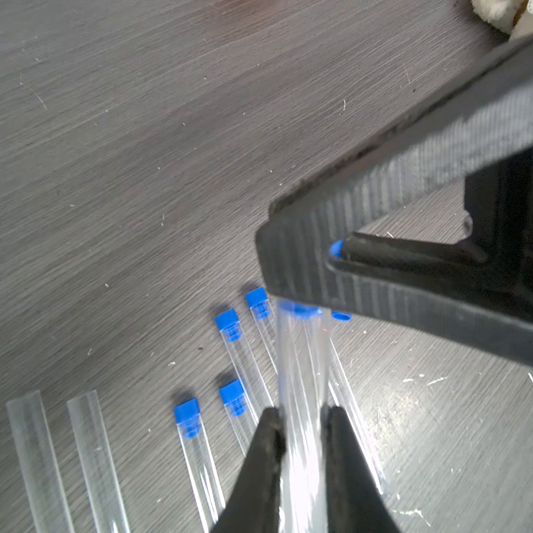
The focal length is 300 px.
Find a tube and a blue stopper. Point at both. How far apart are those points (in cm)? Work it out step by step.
Tube: at (28, 420), depth: about 18.3 cm
Blue stopper: at (188, 411), depth: about 19.7 cm
Difference across the image: about 9.4 cm
Depth difference = 19.7 - 18.3 = 1.4 cm
Total distance = sqrt(difference across the image^2 + depth difference^2) = sqrt(9.4^2 + 1.4^2) = 9.5 cm
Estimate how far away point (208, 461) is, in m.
0.20
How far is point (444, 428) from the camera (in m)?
0.24
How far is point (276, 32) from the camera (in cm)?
30.7
